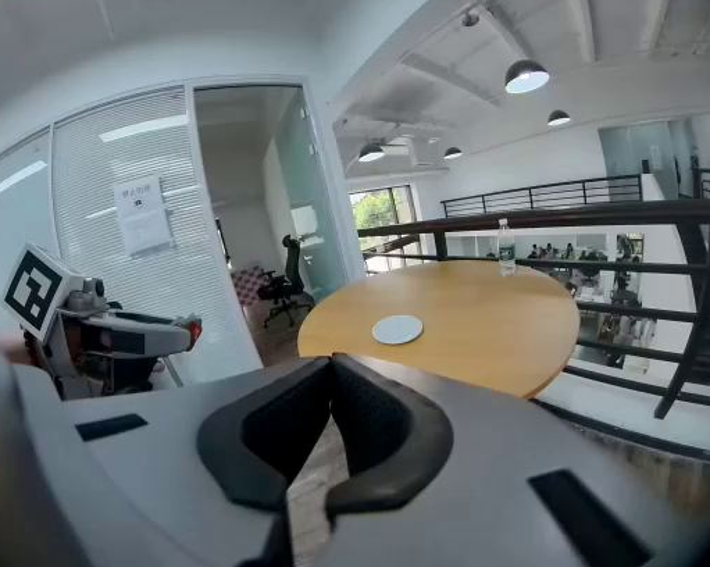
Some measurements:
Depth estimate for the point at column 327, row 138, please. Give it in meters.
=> 1.47 m.
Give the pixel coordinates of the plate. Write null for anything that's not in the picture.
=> column 398, row 330
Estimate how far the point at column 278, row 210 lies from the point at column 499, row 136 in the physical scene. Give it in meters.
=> 6.10 m.
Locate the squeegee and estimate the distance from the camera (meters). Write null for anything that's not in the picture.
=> null
